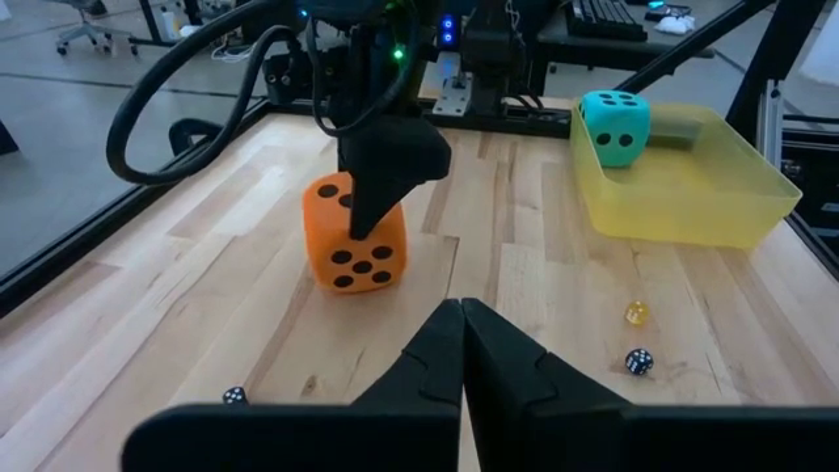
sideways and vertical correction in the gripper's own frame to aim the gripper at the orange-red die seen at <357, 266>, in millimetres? left: 66 mm, then down: 87 mm
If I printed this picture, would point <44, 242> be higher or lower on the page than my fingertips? higher
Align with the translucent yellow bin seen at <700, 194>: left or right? right
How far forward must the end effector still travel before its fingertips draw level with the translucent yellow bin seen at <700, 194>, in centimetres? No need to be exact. about 30 cm
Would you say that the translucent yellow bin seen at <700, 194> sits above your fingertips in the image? yes
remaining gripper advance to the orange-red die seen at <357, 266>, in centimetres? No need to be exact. about 23 cm
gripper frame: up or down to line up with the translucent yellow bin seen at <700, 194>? down
